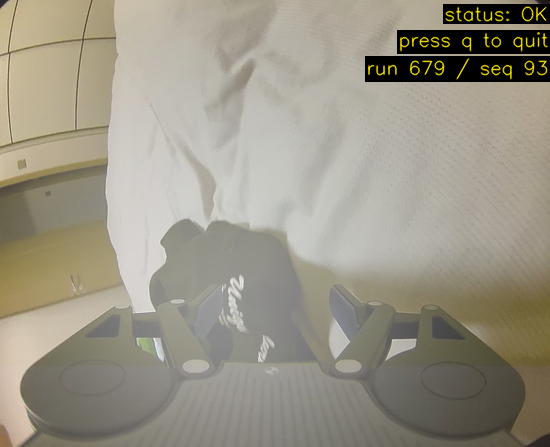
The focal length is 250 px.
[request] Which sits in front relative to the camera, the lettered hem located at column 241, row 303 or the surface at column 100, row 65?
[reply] lettered hem located at column 241, row 303
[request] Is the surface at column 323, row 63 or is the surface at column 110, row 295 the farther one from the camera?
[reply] surface at column 110, row 295
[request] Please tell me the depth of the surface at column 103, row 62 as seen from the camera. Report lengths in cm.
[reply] 130.9
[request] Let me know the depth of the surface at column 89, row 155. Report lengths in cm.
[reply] 176.0
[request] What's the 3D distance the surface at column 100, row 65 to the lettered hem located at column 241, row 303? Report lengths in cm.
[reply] 221.8
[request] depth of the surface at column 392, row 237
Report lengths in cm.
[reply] 15.1
